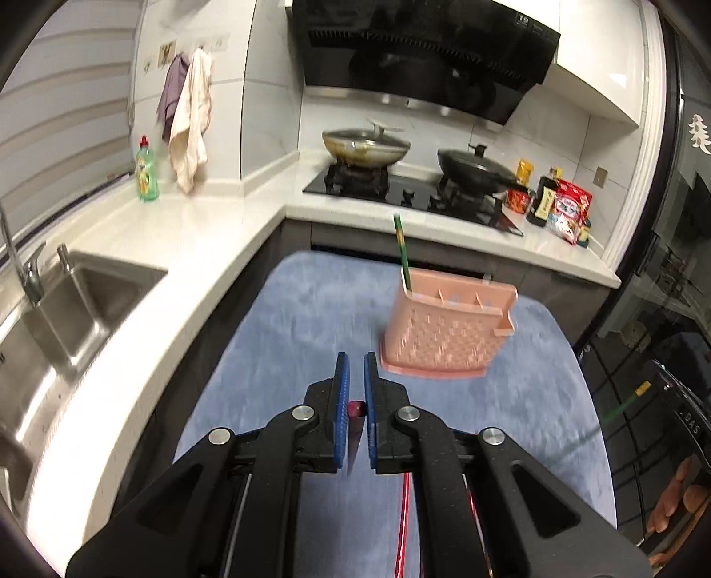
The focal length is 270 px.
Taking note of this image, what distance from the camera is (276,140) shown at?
890mm

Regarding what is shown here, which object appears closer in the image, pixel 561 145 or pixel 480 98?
pixel 480 98

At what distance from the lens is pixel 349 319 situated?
481 millimetres

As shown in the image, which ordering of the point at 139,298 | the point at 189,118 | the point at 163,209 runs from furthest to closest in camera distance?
1. the point at 163,209
2. the point at 189,118
3. the point at 139,298

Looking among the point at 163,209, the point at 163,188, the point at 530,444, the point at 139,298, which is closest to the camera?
the point at 530,444

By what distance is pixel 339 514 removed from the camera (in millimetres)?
227

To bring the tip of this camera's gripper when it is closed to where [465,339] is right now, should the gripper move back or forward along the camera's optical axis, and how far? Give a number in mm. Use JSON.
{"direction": "forward", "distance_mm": 224}

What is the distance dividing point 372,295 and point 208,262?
32.7 cm

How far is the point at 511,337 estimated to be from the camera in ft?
1.64

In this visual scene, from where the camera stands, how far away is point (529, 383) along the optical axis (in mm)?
407

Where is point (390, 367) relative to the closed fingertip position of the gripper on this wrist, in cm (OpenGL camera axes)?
(5.2, -8.5, -27.3)

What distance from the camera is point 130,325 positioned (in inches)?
12.10

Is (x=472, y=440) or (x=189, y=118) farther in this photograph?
(x=189, y=118)

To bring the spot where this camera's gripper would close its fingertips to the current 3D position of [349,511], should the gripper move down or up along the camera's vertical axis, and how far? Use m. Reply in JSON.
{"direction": "down", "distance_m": 0.214}

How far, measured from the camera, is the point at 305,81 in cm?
90.2

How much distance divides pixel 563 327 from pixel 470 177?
2.455 ft

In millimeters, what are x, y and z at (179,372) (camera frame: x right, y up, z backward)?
(-274, -130, -347)

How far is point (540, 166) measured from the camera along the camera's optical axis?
1.06 metres

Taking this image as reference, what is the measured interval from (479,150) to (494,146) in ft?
1.21

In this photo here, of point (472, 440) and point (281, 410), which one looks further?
point (281, 410)

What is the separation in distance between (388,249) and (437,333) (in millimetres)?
480

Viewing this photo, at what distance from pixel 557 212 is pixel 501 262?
49.6 centimetres

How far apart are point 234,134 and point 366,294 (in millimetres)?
569

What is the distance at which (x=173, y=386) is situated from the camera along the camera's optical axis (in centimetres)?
32.5

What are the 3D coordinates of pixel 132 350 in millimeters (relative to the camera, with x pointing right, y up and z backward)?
(-308, -85, -276)

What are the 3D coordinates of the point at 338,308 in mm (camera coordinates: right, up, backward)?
(-32, -36, -500)

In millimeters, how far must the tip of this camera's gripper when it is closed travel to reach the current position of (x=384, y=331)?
344
